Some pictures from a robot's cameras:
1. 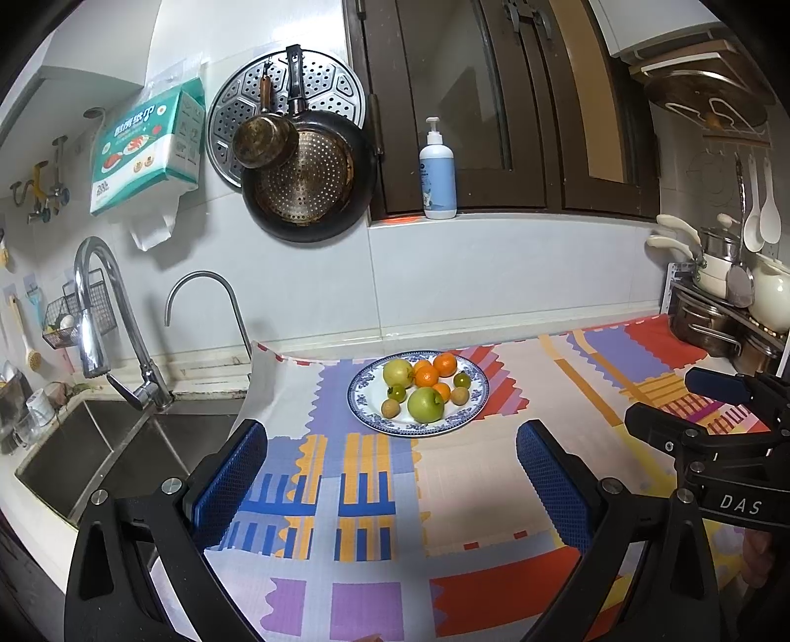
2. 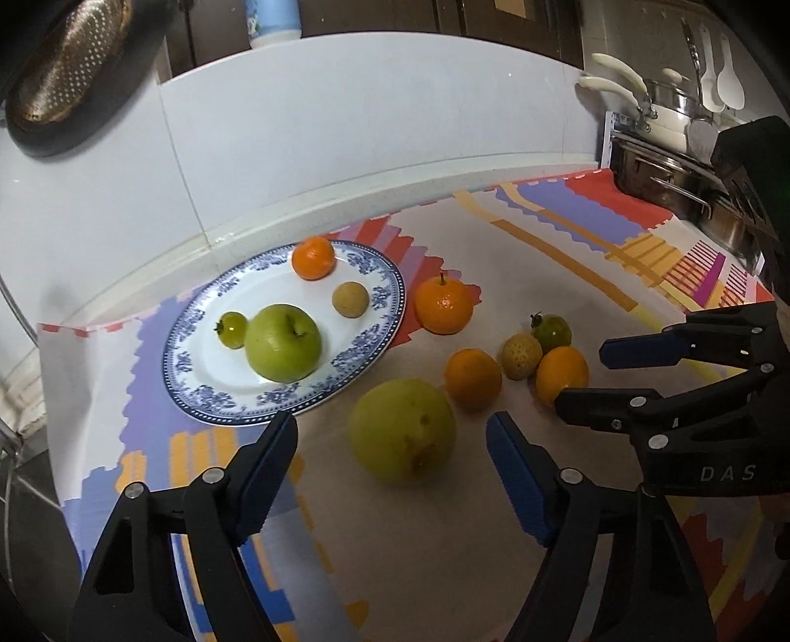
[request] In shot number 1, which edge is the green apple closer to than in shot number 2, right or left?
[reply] right
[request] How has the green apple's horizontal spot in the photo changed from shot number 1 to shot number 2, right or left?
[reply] left
